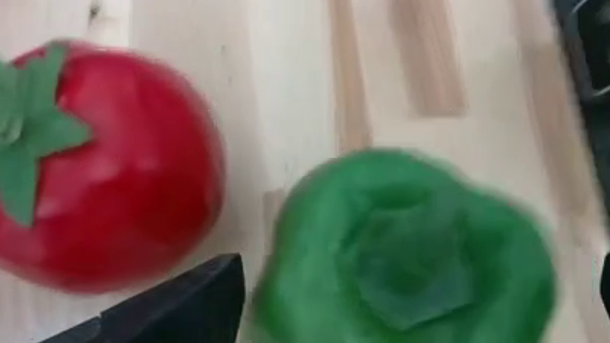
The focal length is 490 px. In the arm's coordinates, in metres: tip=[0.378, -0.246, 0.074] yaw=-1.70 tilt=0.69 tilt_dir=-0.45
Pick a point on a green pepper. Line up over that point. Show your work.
Green pepper: pixel (404, 293)
Spot straight below the gripper: (404, 286)
Offset right in the picture ≈ 0.000 m
Offset up in the picture ≈ -0.002 m
Picture right, in the arm's axes = (cos(yaw), sin(yaw)) = (cos(-1.70), sin(-1.70)) = (-0.129, -0.992)
Picture up, in the arm's axes = (-sin(yaw), cos(yaw)) = (0.992, -0.129)
Move = offset right · picture right + offset up · picture up = 0.000 · (-0.129, -0.992) + (-0.002) · (0.992, -0.129) = (-0.002, 0.000) m
Target = tip + move = (0.378, -0.246) + (-0.002, 0.000) = (0.376, -0.246) m
Distance to move = √((-0.002)² + 0.000²) = 0.002 m
Lined up before the move (within 0.02 m)? 0.002 < 0.02, so yes
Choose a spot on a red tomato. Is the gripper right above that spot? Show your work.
Red tomato: pixel (79, 164)
Spot straight below the gripper: (404, 286)
Offset right in the picture ≈ -0.078 m
Offset up in the picture ≈ 0.025 m
Picture right, in the arm's axes = (cos(yaw), sin(yaw)) = (cos(-1.70), sin(-1.70)) = (-0.129, -0.992)
Picture up, in the arm's axes = (-sin(yaw), cos(yaw)) = (0.992, -0.129)
Move = offset right · picture right + offset up · picture up = -0.078 · (-0.129, -0.992) + 0.025 · (0.992, -0.129) = (0.035, 0.074) m
Target = tip + move = (0.378, -0.246) + (0.035, 0.074) = (0.413, -0.172) m
Distance to move = √(0.035² + 0.074²) = 0.082 m
Lined up (within 0.02 m)? 0.082 ≥ 0.02, so no
